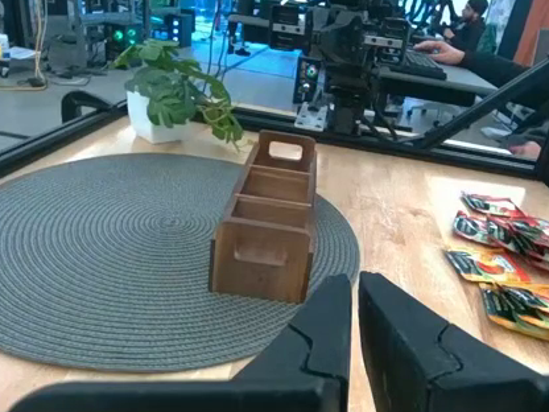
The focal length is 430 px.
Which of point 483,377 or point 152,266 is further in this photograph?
point 152,266

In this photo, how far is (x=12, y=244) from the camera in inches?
14.95

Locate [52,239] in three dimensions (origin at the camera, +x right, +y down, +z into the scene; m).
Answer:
(-0.193, 0.030, 0.389)

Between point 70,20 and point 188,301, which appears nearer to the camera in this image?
point 188,301

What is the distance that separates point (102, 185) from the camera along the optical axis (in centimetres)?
49.3

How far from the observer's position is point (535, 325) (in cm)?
33.4

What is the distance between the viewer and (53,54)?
12.474 ft

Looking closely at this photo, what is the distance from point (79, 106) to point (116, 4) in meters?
3.843

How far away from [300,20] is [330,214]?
0.261 m

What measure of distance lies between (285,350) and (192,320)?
0.883 ft

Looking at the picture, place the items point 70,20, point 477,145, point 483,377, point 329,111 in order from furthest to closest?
point 70,20 → point 477,145 → point 329,111 → point 483,377

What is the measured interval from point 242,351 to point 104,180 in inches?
11.64

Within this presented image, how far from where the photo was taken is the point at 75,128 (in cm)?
61.3

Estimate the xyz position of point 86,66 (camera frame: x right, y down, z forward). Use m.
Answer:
(-1.615, -1.203, 3.835)

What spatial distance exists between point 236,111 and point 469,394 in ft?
2.585

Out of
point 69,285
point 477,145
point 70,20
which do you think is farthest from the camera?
point 70,20

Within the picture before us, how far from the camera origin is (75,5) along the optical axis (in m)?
3.698

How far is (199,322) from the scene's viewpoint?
0.318 meters

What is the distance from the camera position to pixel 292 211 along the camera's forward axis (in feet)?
1.221

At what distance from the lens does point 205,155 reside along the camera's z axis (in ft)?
2.024

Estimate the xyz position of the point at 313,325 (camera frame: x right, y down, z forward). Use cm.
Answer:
(0.7, 2.1, 7.5)

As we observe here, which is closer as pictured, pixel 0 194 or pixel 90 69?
pixel 0 194

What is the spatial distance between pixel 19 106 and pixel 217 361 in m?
3.429
